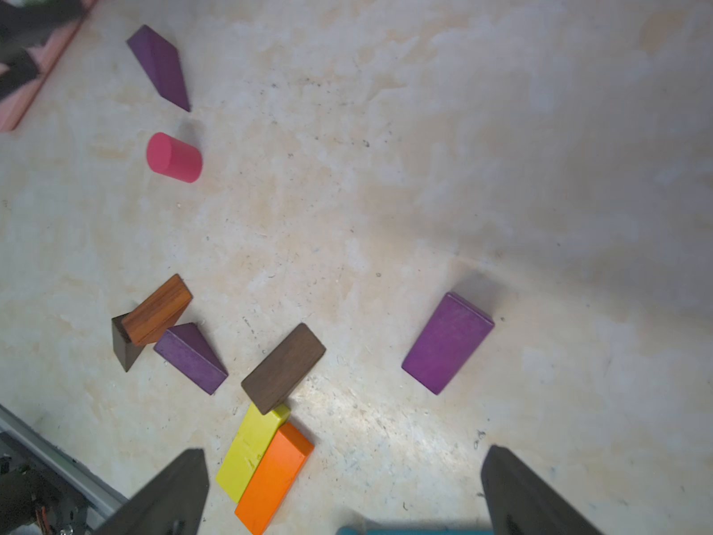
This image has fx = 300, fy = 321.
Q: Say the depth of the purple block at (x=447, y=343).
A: Roughly 6.9 inches.
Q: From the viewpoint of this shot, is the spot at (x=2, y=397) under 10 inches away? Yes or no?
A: No.
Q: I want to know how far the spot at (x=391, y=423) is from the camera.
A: Roughly 8.0 inches from the viewpoint.
